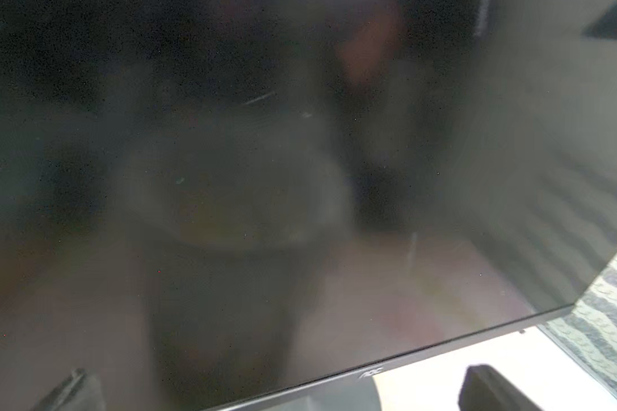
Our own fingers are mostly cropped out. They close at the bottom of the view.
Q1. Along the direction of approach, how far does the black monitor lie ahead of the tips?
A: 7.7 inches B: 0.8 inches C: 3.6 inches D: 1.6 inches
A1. C: 3.6 inches

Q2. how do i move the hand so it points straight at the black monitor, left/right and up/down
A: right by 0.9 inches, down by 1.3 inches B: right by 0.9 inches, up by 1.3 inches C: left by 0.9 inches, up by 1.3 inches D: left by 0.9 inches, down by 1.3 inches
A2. C: left by 0.9 inches, up by 1.3 inches

